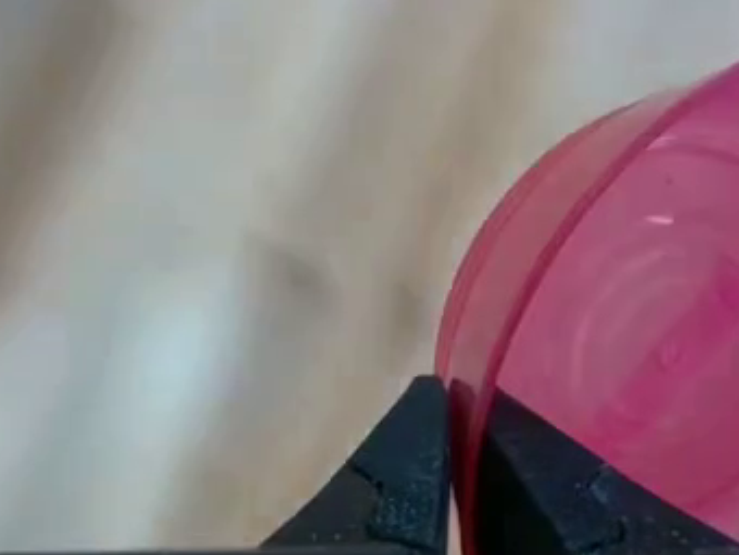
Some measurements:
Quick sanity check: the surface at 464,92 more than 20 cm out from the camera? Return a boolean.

true

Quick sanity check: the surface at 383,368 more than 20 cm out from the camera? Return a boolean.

true

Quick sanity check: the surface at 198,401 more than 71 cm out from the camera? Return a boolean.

false

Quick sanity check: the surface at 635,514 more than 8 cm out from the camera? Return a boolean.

false

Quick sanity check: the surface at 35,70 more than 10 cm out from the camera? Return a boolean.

true

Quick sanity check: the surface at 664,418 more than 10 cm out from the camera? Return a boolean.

true

